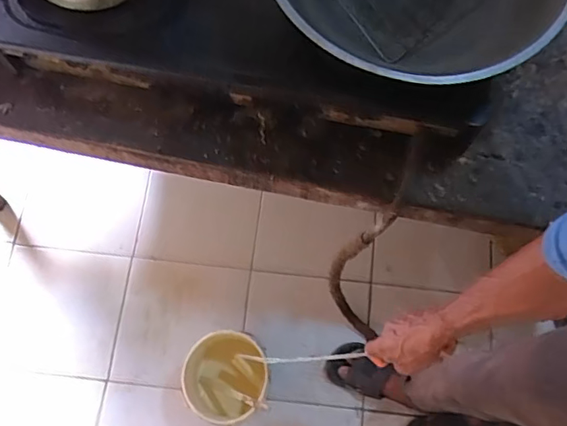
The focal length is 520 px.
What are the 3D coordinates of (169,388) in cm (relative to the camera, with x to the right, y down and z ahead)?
(-26.8, 41.1, 120.3)

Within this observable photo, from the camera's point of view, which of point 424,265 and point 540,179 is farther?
point 424,265

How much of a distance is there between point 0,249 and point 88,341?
33.7 centimetres

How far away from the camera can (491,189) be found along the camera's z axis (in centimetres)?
78.2

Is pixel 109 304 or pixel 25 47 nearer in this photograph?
pixel 25 47

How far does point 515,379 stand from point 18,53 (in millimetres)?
807

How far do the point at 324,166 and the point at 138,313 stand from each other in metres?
0.694

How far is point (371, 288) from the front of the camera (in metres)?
1.263

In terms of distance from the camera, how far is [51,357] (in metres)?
1.216

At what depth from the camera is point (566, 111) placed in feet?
2.722

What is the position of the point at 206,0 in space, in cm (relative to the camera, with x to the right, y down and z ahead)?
(-10.6, -29.0, 72.7)

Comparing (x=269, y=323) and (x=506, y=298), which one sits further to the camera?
(x=269, y=323)

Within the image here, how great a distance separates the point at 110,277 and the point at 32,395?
31.7 cm

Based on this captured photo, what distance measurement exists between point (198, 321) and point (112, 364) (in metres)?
0.219

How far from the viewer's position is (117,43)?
75.8cm

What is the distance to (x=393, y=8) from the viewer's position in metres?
0.683

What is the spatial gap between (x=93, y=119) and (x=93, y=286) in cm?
60.9

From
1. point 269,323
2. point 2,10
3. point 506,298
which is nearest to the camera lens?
point 506,298

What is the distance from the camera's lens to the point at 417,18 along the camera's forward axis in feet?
2.292

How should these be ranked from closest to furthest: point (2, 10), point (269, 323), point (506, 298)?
point (506, 298)
point (2, 10)
point (269, 323)

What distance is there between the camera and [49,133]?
817 mm

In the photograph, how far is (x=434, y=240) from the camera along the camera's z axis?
49.62 inches

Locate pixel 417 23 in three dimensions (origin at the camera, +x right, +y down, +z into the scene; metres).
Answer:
(0.179, -0.253, 0.702)
